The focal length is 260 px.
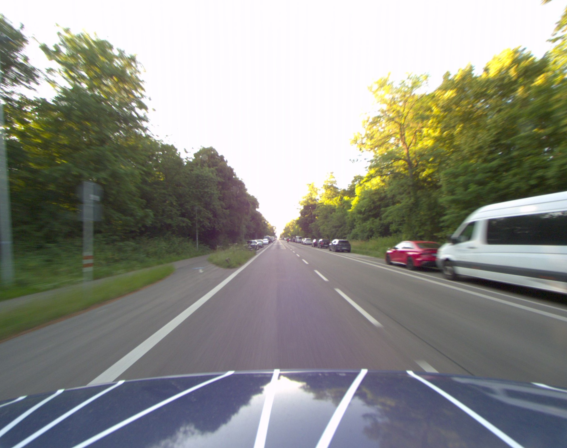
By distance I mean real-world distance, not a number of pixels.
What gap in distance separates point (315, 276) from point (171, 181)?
2156cm

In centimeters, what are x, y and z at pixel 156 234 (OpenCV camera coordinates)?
(-1323, 112, 2640)

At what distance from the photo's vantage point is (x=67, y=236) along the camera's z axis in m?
16.4

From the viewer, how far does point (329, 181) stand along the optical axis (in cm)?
7459

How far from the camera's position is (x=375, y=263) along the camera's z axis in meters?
16.3

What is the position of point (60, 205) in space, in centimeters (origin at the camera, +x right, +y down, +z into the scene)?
(-1410, -113, 1606)

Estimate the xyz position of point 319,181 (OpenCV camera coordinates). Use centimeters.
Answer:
(995, -1202, 7477)

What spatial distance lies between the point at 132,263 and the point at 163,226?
11318mm

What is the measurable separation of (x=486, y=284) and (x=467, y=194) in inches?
559

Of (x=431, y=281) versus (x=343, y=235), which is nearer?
(x=431, y=281)

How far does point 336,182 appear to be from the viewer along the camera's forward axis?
75796 millimetres

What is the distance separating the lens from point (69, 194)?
17357 mm

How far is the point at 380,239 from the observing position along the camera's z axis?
33.9 m

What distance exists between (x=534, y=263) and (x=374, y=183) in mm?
37203

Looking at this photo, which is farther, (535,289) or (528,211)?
(528,211)

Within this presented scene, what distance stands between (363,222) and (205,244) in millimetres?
26303

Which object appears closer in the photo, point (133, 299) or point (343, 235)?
point (133, 299)

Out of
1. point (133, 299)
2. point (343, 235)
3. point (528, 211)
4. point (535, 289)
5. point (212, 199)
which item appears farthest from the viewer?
point (343, 235)

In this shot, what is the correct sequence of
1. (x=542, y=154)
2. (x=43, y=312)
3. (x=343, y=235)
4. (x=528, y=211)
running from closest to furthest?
(x=43, y=312) < (x=528, y=211) < (x=542, y=154) < (x=343, y=235)

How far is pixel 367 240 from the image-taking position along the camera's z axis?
135 ft

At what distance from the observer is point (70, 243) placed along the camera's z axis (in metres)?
14.0

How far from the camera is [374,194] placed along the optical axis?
47.7 m

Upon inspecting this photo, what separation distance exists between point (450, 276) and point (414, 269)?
2.62m
